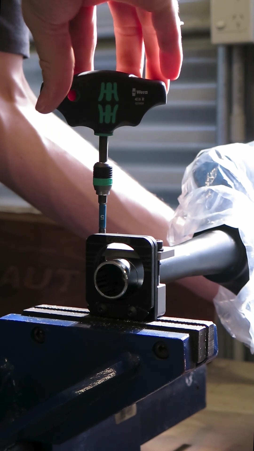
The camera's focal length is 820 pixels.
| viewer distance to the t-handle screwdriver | 64.7 centimeters |
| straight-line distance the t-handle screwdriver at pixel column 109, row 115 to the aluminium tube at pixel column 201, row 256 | 13.4 centimeters |
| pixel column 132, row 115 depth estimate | 64.9 centimeters |
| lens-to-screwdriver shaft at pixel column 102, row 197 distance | 64.9 centimeters |
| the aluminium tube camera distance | 65.3 centimeters |
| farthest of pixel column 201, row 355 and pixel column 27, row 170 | pixel column 27, row 170 |
